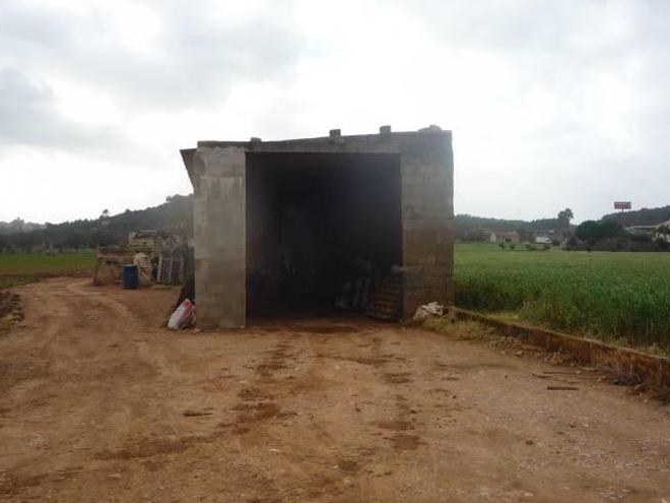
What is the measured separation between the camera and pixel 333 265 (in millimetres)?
20117

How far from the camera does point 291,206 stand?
74.6 feet

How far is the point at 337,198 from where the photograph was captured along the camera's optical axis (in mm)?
19988

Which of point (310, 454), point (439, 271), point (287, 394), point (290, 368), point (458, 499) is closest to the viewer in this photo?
point (458, 499)

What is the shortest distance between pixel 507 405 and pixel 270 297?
14867 mm

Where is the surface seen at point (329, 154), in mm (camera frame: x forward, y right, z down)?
(13491, -118, -2094)

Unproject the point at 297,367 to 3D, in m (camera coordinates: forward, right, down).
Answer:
(8.87, -0.53, 1.65)

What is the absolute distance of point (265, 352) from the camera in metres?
10.2

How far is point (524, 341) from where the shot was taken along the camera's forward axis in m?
9.68

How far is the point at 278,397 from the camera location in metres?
7.03

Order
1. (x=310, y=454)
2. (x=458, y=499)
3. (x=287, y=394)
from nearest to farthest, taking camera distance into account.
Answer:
(x=458, y=499), (x=310, y=454), (x=287, y=394)

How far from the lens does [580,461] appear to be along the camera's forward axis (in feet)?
15.4

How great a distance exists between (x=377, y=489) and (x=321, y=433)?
4.69ft

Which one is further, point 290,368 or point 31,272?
point 31,272

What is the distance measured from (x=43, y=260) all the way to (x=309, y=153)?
178ft

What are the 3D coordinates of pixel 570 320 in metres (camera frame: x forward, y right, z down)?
(9.22, 3.52, 1.03)

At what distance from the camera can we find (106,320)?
1552cm

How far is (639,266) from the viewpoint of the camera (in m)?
23.5

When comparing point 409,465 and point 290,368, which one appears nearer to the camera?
point 409,465

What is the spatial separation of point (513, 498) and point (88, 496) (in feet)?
9.24

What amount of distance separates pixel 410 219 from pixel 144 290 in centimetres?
1531

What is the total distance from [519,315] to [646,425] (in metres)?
5.14
